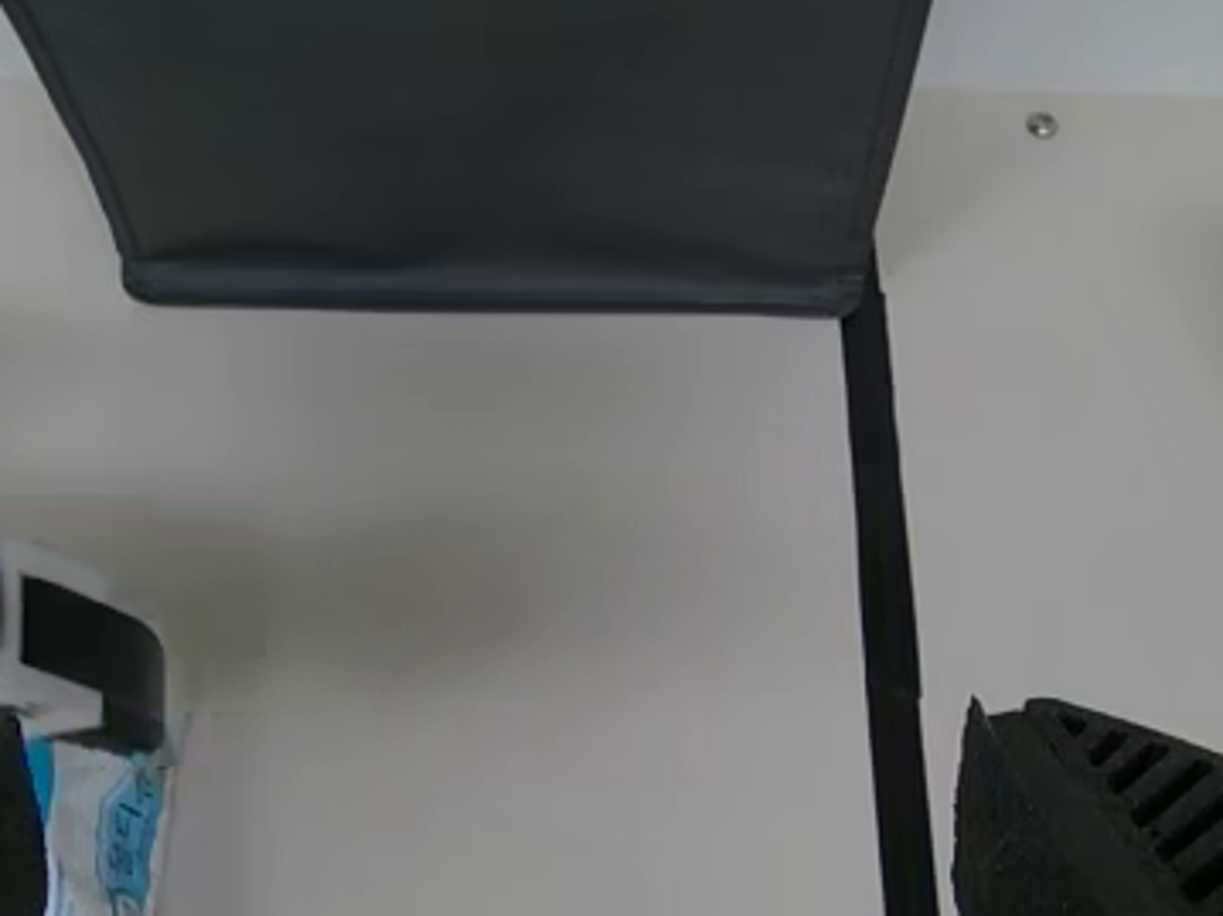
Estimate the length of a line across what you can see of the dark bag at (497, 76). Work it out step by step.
Physical span: about 28.9 cm
Edges: (45, 76), (911, 76)
Span in the image = 911 - 45 = 866 px
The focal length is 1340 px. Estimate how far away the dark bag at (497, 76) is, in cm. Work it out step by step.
Distance = focal length * physical span / span in the image = 1340 * 28.9 / 866 = 44.7 cm
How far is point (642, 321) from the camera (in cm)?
53.9
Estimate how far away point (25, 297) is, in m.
0.542
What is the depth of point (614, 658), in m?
0.478
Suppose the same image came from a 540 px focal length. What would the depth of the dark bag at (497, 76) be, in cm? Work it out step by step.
Distance = focal length * physical span / span in the image = 540 * 28.9 / 866 = 18.0 cm
